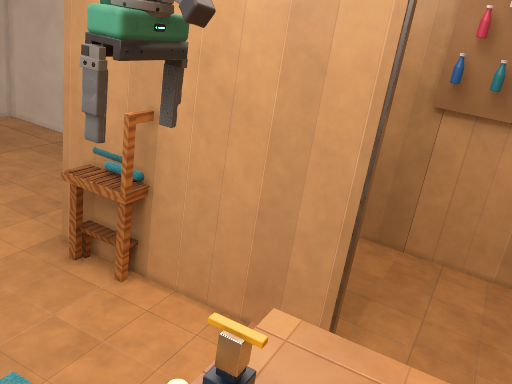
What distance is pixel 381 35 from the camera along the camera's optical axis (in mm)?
1782

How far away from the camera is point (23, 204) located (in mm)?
3295

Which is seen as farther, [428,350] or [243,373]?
[428,350]

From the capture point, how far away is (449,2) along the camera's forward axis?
2.95 metres

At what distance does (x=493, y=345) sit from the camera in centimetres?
255.8

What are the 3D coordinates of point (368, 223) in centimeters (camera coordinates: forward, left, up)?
(354.6, -82.4, -23.1)

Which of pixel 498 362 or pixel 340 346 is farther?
pixel 498 362

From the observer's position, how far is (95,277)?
8.534ft

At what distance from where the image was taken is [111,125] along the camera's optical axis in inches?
98.95

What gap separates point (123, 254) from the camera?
253.6cm

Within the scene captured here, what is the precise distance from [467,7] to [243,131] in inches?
67.43

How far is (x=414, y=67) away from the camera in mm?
3135

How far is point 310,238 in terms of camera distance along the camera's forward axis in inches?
83.83

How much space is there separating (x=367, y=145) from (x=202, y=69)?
0.82 meters

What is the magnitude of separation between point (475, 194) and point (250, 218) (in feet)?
5.63

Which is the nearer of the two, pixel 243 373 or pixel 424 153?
pixel 243 373

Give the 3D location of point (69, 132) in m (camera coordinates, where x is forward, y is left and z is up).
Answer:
(2.671, 1.030, 0.328)

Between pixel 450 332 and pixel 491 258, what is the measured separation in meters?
0.84

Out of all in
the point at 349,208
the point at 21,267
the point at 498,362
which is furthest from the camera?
the point at 21,267

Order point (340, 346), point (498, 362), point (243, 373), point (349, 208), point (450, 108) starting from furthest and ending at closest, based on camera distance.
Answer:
point (450, 108) → point (498, 362) → point (349, 208) → point (340, 346) → point (243, 373)

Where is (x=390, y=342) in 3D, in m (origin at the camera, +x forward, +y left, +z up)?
(2.448, -0.681, -0.761)

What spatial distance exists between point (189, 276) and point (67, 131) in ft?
3.46

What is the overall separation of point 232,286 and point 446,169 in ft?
5.60
